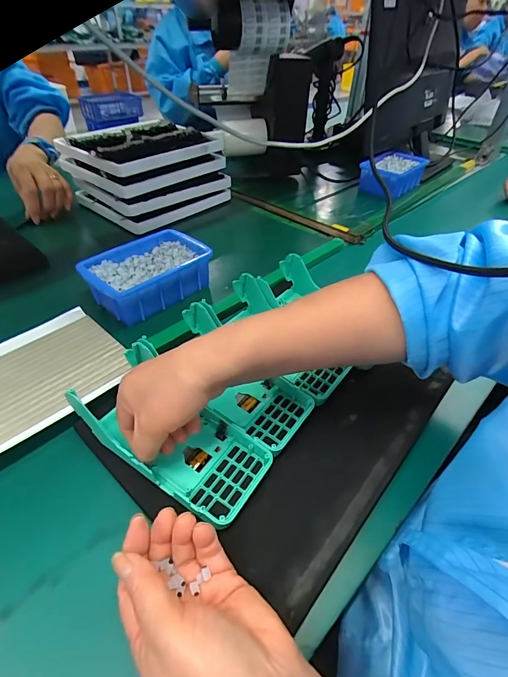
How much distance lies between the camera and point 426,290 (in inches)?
9.88

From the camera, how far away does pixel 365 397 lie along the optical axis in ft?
1.19

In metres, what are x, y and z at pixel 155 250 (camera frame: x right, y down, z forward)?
(-0.136, -0.122, 0.498)

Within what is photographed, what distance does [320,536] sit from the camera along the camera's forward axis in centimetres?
27.7

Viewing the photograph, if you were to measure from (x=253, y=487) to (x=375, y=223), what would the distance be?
20.90 inches

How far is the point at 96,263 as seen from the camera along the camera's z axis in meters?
0.45

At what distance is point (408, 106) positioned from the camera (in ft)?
2.46

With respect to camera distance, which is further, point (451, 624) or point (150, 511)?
point (150, 511)

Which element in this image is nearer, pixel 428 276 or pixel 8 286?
pixel 428 276

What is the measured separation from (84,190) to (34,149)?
0.13 m

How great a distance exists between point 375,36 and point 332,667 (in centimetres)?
88.6

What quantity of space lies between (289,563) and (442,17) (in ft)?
3.38

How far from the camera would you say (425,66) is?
73.7 centimetres

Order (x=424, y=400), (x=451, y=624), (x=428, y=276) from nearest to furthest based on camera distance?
(x=451, y=624) → (x=428, y=276) → (x=424, y=400)

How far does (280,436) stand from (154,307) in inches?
8.80

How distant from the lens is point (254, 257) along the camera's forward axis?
23.33 inches

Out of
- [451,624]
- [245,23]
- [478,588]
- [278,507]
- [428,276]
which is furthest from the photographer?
[245,23]

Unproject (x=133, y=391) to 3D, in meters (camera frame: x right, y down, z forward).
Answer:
(-0.090, 0.040, 0.269)

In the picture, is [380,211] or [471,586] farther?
[380,211]

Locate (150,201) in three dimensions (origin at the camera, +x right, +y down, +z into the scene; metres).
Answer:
(-0.168, -0.224, 0.587)

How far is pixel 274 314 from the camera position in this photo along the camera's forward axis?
0.881ft

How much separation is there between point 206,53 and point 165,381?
119.3 centimetres

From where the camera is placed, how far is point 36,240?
58.7 centimetres
